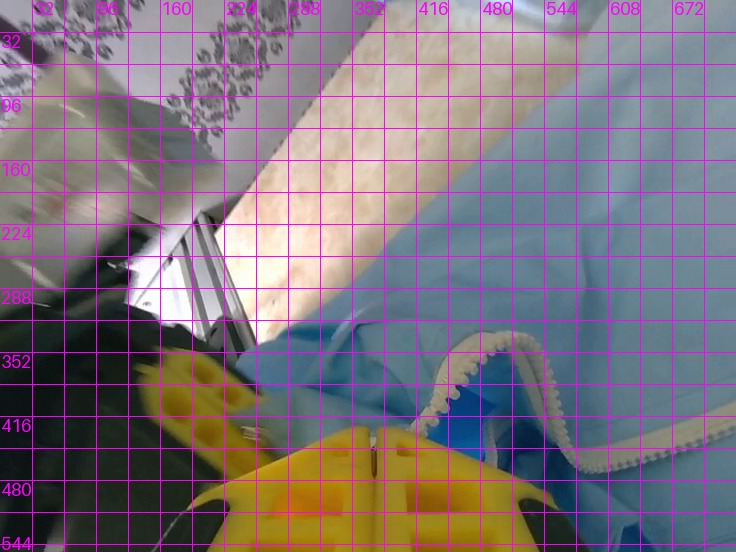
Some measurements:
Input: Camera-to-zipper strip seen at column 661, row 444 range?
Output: approximately 15.0cm
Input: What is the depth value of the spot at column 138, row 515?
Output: approximately 11.0cm
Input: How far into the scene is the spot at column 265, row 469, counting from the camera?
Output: approximately 7.3cm
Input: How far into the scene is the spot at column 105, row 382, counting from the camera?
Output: approximately 11.8cm
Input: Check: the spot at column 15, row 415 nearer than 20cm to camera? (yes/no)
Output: yes
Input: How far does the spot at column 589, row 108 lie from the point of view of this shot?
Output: approximately 19.9cm
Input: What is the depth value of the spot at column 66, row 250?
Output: approximately 10.0cm
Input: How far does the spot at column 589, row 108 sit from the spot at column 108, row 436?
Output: approximately 21.7cm
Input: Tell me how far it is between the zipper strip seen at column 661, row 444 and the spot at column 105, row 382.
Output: approximately 17.3cm
